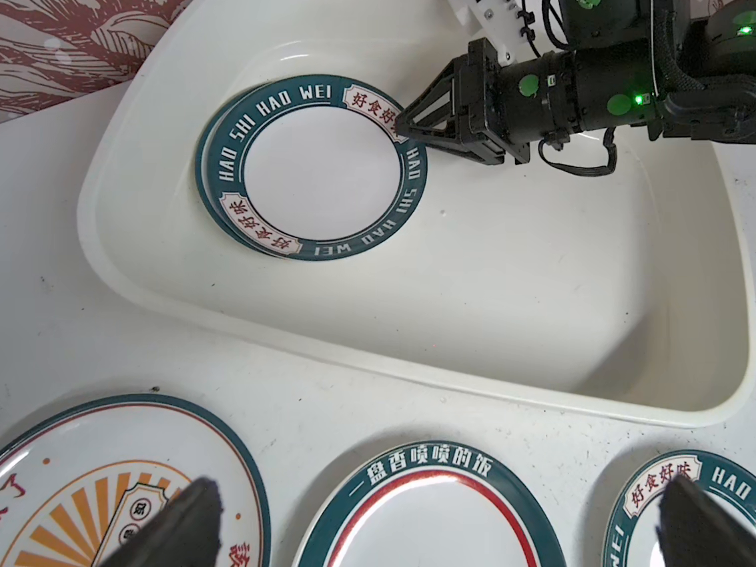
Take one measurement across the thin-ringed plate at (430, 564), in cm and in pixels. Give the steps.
Actual span ≈ 16.6 cm
Edge pixels: (303, 544), (558, 544)
Span in the image = 558 - 303 = 255 px
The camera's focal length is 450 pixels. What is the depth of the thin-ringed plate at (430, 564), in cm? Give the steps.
Distance = focal length × actual span / span in the image = 450 × 16.6 / 255 = 29.3 cm
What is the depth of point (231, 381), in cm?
32.2
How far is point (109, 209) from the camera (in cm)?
27.7
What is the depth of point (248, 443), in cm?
30.7
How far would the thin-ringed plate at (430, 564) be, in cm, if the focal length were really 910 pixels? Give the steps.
Distance = focal length × actual span / span in the image = 910 × 16.6 / 255 = 59.2 cm
